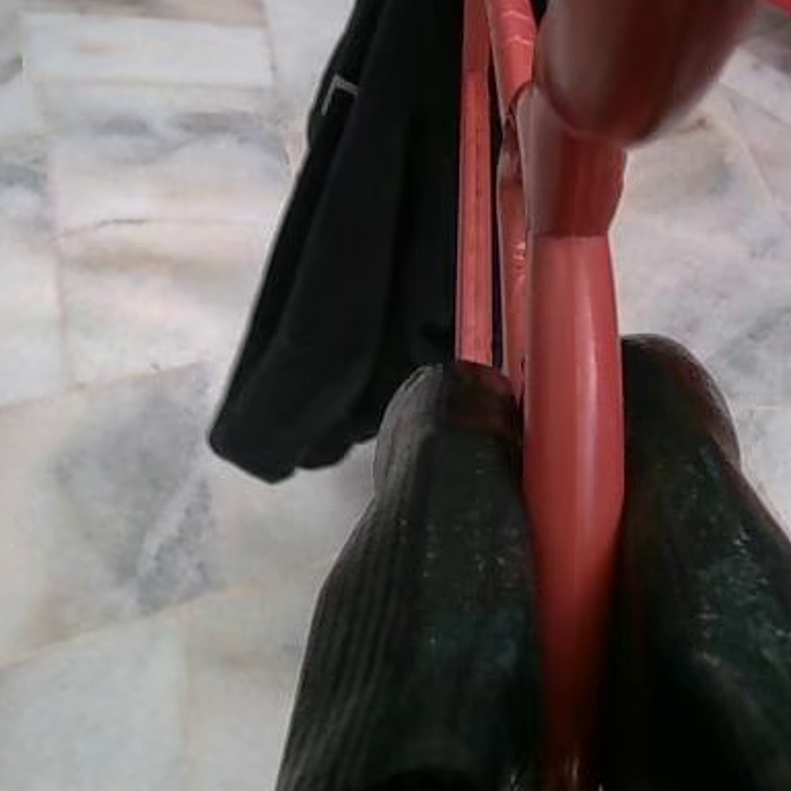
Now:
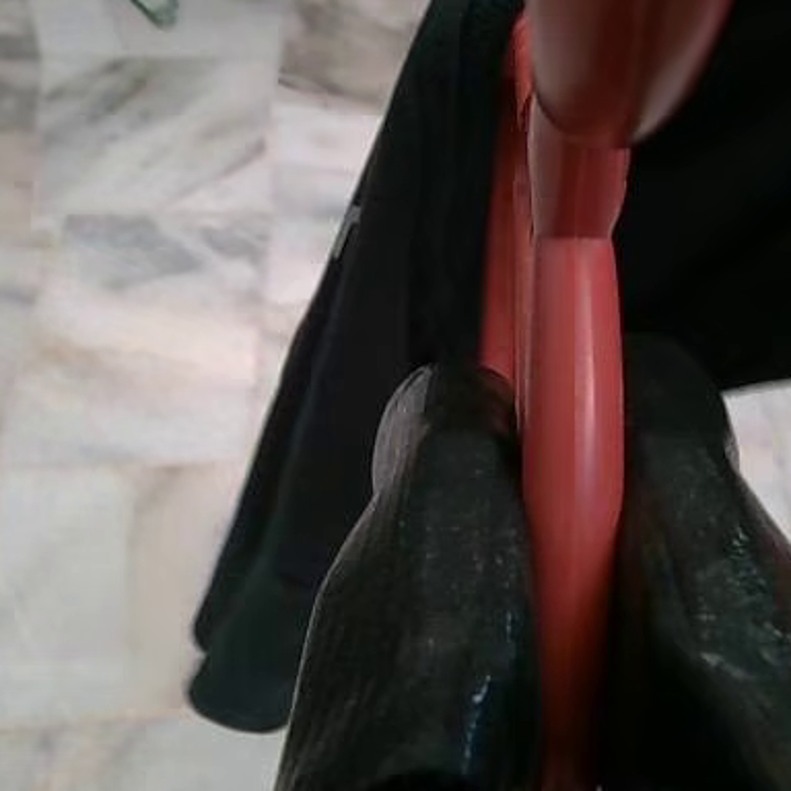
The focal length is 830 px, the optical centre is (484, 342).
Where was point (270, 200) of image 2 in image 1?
[41, 119]
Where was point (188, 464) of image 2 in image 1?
[1, 407]
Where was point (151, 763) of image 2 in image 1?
[22, 706]
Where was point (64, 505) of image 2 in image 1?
out of view
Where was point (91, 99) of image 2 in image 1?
out of view
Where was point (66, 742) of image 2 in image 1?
out of view
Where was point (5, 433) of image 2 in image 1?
out of view
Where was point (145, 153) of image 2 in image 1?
out of view
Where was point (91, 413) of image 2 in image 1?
out of view
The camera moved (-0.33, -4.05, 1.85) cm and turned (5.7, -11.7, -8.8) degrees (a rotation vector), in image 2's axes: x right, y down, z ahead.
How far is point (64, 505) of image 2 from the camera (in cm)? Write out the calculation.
Same point in image 1: out of view, so can't triangulate
Depth by eye ≈ 84.0 cm
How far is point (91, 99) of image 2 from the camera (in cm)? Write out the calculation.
Same point in image 1: out of view, so can't triangulate
Depth by eye ≈ 115.7 cm
